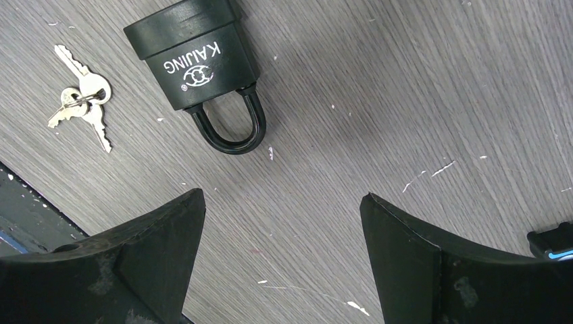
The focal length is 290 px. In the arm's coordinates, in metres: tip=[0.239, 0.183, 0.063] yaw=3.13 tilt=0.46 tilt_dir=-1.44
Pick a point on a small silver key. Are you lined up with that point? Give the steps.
Small silver key: pixel (70, 94)
Where the gripper would land: (289, 155)
Error right in the picture ≈ -0.140 m
Error up in the picture ≈ 0.039 m
Picture right, in the arm's axes = (cos(yaw), sin(yaw)) = (cos(3.13), sin(3.13)) = (-1.000, 0.012)
Picture up, in the arm's axes = (-sin(yaw), cos(yaw)) = (-0.012, -1.000)
Move = error right × picture right + error up × picture up = -0.140 × (-1.000, 0.012) + 0.039 × (-0.012, -1.000) = (0.140, -0.041) m
Target = tip + move = (0.239, 0.183) + (0.140, -0.041) = (0.379, 0.142) m
Distance to move = √(0.140² + (-0.041)²) = 0.146 m
Lined up (within 0.02 m)? 0.146 ≥ 0.02, so no
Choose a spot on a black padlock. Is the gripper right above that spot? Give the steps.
Black padlock: pixel (188, 40)
Where the gripper would land: (289, 155)
Error right in the picture ≈ -0.047 m
Error up in the picture ≈ 0.073 m
Picture right, in the arm's axes = (cos(yaw), sin(yaw)) = (cos(3.13), sin(3.13)) = (-1.000, 0.012)
Picture up, in the arm's axes = (-sin(yaw), cos(yaw)) = (-0.012, -1.000)
Move = error right × picture right + error up × picture up = -0.047 × (-1.000, 0.012) + 0.073 × (-0.012, -1.000) = (0.046, -0.074) m
Target = tip + move = (0.239, 0.183) + (0.046, -0.074) = (0.285, 0.109) m
Distance to move = √(0.046² + (-0.074)²) = 0.087 m
Lined up (within 0.02 m)? 0.087 ≥ 0.02, so no
